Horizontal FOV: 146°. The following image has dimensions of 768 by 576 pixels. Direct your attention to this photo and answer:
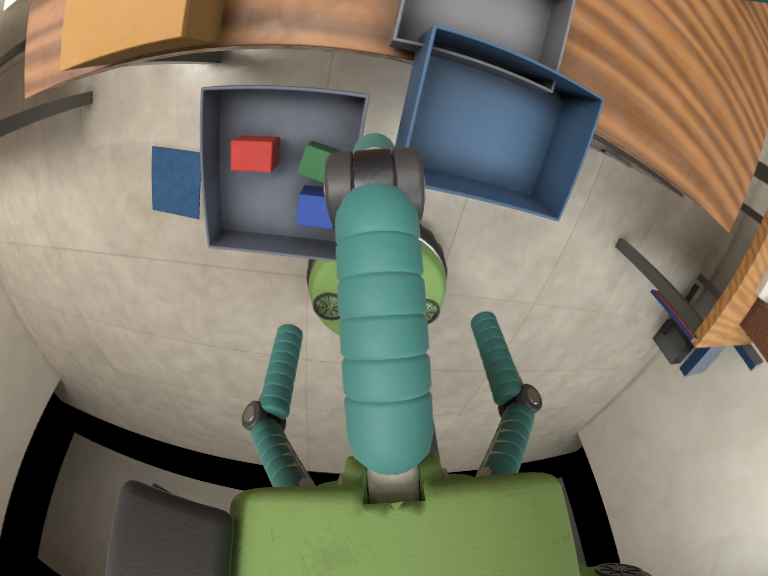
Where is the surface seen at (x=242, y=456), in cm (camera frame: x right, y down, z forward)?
(-159.2, 189.6, 277.0)

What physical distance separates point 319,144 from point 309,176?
0.040 m

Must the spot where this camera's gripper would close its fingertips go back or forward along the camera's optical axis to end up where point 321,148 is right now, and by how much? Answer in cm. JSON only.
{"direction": "forward", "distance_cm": 16.6}

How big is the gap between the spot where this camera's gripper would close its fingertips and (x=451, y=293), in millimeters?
1356

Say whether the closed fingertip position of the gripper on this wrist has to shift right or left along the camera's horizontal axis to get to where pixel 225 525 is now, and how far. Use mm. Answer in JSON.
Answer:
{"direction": "left", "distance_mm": 26}

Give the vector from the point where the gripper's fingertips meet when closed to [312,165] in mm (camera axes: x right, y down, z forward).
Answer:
(-78, -131, 172)

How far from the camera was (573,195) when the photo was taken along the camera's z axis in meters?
1.137

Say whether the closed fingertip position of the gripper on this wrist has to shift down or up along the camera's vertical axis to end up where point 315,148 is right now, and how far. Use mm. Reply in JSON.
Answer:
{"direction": "up", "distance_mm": 146}

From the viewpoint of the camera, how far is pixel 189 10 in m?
0.153

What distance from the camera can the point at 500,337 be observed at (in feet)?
0.440

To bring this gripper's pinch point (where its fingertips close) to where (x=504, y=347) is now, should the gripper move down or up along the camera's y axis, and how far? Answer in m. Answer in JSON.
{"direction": "down", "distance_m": 0.030}

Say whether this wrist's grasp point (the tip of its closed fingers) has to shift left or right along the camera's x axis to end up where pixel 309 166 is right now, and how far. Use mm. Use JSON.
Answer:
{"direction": "left", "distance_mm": 81}

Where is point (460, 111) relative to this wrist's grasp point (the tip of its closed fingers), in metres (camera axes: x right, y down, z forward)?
(0.089, -0.202, 0.169)

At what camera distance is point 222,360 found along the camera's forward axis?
169.4 cm

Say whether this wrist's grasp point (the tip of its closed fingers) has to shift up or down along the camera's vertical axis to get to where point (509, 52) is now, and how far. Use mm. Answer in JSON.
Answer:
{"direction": "up", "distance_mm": 212}

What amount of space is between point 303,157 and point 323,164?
0.077 ft

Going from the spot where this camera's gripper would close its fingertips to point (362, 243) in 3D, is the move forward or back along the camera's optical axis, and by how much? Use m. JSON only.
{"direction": "back", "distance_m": 0.091}

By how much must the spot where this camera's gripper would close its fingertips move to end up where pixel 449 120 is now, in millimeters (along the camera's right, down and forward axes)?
(76, -192, 176)

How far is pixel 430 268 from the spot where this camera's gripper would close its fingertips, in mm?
947
